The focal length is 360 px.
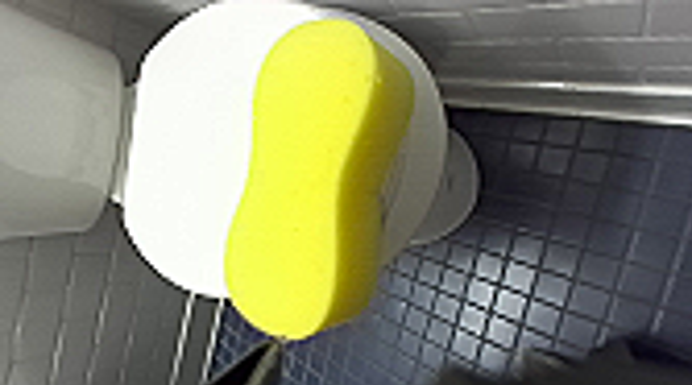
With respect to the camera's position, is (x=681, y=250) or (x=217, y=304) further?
(x=217, y=304)

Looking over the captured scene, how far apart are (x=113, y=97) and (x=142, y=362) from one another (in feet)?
2.613

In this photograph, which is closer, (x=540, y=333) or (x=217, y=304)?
(x=540, y=333)

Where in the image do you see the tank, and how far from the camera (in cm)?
(47,126), 49.3 cm

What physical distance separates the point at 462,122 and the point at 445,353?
0.457 meters

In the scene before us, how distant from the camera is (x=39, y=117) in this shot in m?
0.486

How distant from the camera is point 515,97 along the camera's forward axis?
635 mm

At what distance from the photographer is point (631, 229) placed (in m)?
0.549

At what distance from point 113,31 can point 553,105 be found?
0.855 meters

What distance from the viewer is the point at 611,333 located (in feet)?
1.821

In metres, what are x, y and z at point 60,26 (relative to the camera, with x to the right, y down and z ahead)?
(-0.537, -0.312, 0.667)

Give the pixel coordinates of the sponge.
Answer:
[312,175]

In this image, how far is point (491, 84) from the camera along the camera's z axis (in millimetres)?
608

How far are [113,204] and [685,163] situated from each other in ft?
3.540

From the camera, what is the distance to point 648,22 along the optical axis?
0.335m

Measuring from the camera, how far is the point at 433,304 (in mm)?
729

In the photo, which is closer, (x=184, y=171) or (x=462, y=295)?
(x=184, y=171)

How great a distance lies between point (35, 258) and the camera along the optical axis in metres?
0.730

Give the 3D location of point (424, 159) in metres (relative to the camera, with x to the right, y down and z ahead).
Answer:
(0.072, -0.030, 0.332)

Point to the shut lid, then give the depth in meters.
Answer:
(180, 155), 0.504 meters
